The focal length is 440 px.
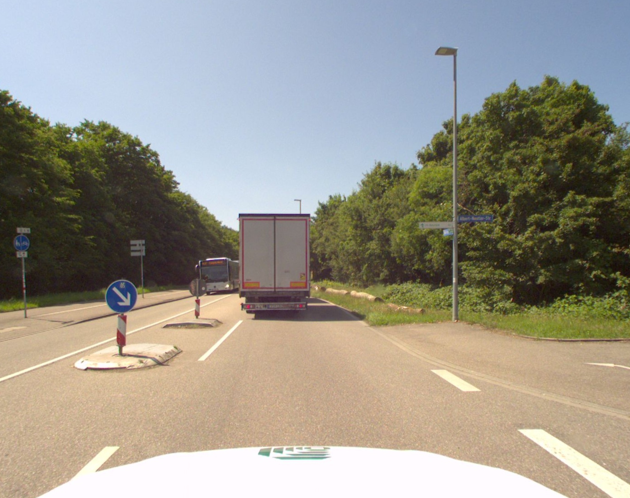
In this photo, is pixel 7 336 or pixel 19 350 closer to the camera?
pixel 19 350

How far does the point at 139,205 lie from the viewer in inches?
2012

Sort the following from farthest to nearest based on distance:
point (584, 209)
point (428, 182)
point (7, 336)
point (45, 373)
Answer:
point (428, 182)
point (584, 209)
point (7, 336)
point (45, 373)

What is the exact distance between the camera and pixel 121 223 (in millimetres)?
51499

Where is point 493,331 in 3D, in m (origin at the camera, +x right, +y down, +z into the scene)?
(4.36, 2.02, 11.13)

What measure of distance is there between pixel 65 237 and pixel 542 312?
3374 cm

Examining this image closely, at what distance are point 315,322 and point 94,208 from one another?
3679 cm

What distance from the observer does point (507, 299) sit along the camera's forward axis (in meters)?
16.9

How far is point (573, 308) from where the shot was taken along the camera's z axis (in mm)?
13761

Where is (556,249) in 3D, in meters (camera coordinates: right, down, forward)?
(8.13, 0.05, 15.61)

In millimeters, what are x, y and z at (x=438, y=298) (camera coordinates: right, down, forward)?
(5654, 2286, 20769)

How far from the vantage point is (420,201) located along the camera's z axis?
1006 inches

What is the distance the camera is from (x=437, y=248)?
2287 cm

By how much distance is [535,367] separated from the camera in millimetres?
7255

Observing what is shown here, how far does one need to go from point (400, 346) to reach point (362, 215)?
97.9ft

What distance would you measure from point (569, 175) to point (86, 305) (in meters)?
22.6

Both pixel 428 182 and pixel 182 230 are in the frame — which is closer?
pixel 428 182

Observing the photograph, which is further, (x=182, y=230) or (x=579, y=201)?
(x=182, y=230)

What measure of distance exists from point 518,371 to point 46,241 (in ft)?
114

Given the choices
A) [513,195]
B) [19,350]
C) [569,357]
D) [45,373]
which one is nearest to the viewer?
[45,373]

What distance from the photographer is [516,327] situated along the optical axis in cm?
1061

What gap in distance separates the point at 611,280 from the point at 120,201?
154 feet

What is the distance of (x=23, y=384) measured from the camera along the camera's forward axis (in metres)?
6.27
